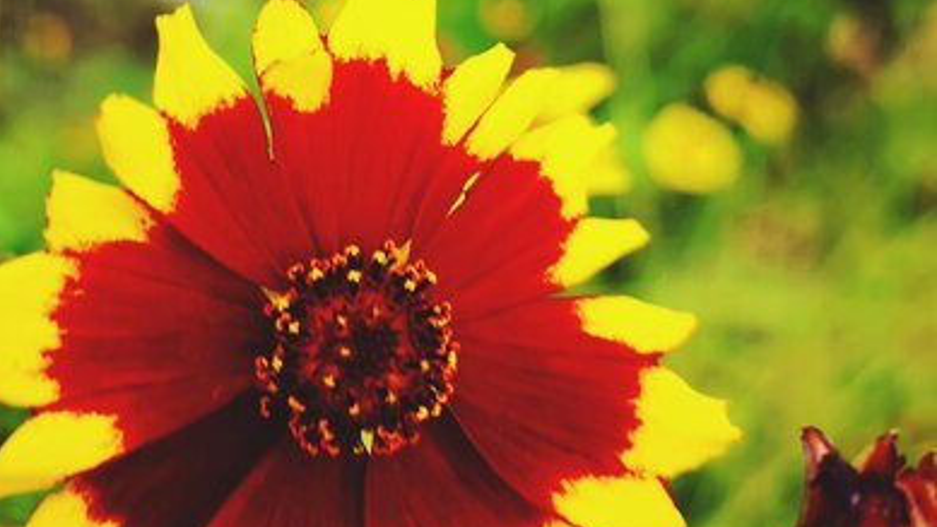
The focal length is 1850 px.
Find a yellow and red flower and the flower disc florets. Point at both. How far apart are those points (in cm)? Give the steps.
Yellow and red flower: pixel (331, 352), depth ≈ 9.8 cm
Flower disc florets: pixel (357, 352), depth ≈ 9.7 cm
Difference in the image plane ≈ 0.1 cm
Depth difference = 9.8 − 9.7 = 0.1 cm
Straight-line distance = √(difference in the image plane² + depth difference²) = √(0.1² + 0.1²) = 0.1 cm
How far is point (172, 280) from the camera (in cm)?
9.7
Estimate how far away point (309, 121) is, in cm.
9.8
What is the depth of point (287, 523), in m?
0.094
